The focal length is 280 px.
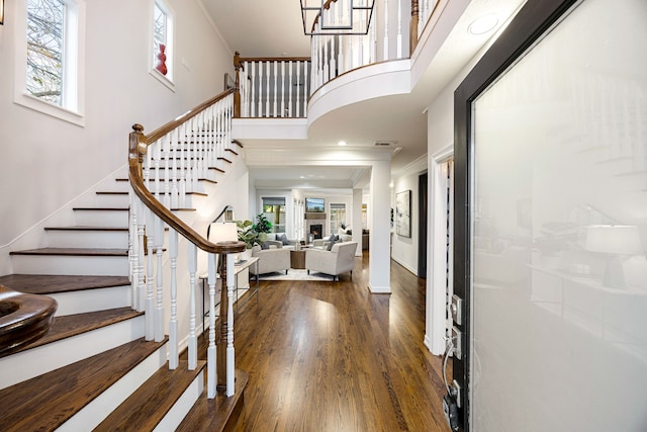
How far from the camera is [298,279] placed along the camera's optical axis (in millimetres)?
5777

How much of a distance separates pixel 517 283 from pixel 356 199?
784cm

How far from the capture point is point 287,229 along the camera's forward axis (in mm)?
10188

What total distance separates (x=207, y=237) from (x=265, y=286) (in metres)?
2.21

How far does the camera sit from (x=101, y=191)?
9.84 ft

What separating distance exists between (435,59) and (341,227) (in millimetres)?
9994

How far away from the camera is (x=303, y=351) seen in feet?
9.01

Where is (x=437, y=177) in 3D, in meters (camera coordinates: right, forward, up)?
(1.11, 2.70, 0.37)

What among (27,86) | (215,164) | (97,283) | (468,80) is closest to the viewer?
(468,80)

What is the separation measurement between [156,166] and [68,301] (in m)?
1.20

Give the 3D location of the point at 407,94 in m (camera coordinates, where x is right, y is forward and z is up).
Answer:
(0.76, 2.51, 1.10)

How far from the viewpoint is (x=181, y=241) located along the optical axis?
9.06 feet

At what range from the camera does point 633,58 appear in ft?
1.66

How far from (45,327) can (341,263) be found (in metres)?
5.29

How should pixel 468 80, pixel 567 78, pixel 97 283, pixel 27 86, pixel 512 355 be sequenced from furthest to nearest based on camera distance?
pixel 27 86 → pixel 97 283 → pixel 468 80 → pixel 512 355 → pixel 567 78

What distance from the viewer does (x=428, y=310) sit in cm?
281

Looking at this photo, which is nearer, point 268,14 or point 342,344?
point 342,344

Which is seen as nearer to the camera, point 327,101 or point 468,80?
point 468,80

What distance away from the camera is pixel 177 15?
14.3 feet

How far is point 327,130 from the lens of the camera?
12.0 feet

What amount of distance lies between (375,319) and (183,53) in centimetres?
512

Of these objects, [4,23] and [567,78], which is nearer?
[567,78]

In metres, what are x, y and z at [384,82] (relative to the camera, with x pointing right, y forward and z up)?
(0.55, 2.51, 1.21)
